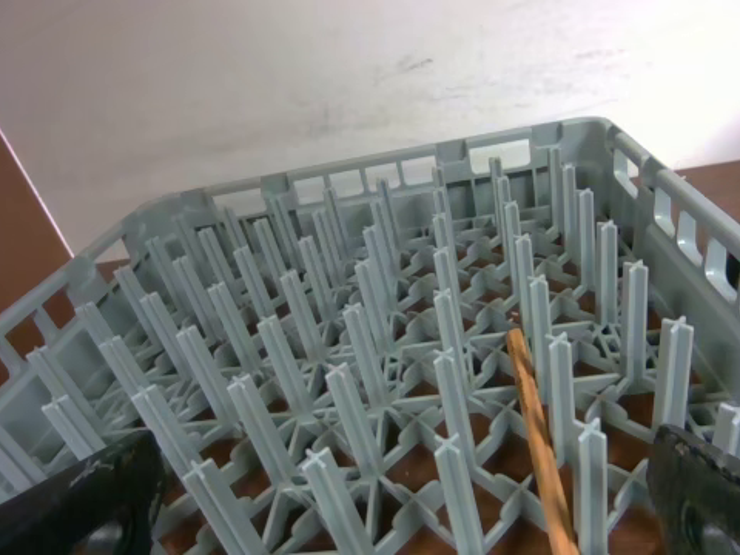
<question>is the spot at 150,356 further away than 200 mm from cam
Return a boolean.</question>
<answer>true</answer>
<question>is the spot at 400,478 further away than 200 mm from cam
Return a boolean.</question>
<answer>true</answer>
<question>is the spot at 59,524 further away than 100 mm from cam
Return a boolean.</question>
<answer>false</answer>
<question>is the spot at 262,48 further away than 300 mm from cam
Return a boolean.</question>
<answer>true</answer>
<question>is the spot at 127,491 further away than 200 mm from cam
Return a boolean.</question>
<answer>false</answer>
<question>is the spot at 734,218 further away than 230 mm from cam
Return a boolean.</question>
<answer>true</answer>
